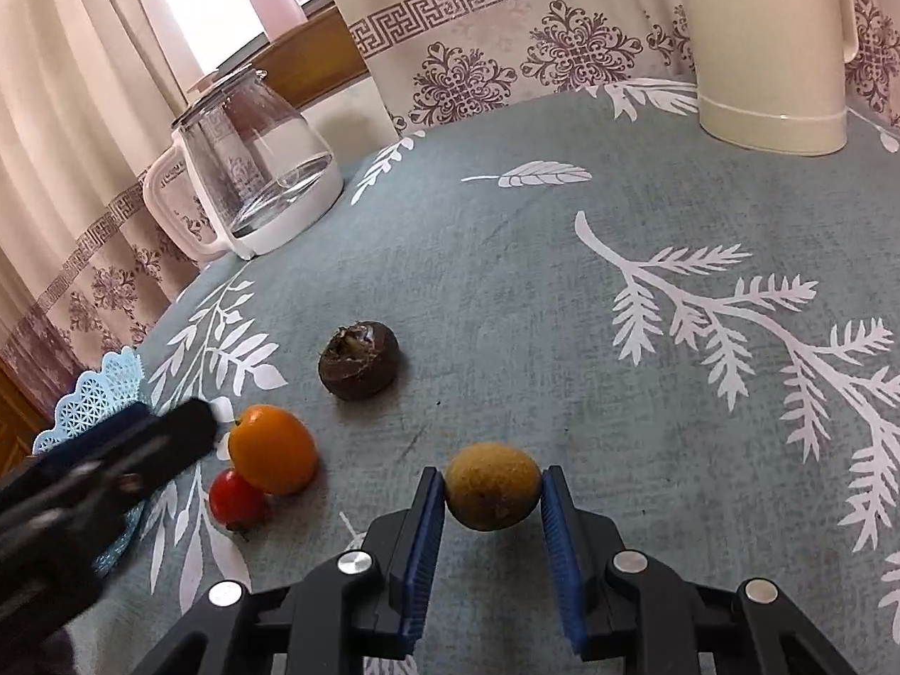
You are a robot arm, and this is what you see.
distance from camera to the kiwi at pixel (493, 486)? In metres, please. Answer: Roughly 0.111 m from the viewpoint.
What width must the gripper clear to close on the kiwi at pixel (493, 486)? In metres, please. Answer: Roughly 0.026 m.
